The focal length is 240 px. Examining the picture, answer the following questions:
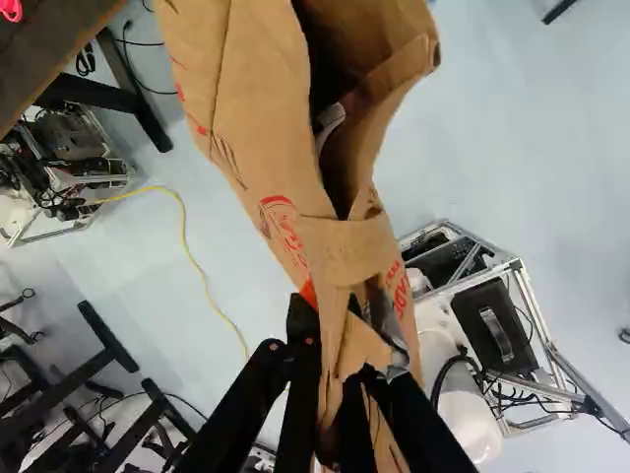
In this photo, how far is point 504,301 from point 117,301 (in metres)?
1.971

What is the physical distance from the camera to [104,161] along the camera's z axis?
1035 millimetres

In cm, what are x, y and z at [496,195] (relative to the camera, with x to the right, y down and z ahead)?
(72.9, -21.3, 99.5)

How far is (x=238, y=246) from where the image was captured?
4.116ft

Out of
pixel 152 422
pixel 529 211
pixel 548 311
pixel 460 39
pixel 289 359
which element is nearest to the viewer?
pixel 289 359

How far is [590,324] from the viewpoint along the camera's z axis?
1.104 metres

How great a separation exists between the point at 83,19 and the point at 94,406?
2.682 metres

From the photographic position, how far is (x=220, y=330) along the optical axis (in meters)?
1.436

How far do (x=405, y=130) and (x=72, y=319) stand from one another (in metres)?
2.403

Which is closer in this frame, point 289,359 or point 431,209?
point 289,359

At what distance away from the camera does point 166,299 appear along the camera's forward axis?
1418 millimetres

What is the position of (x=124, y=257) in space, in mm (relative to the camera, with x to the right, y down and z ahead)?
(-1186, 71, 1370)

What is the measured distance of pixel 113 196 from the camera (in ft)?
3.861

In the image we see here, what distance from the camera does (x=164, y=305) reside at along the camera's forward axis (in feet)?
4.711

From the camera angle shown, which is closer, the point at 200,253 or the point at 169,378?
the point at 200,253

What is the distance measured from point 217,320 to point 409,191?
50.98 inches

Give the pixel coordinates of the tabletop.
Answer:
(64, 44)

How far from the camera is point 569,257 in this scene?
1.027 metres
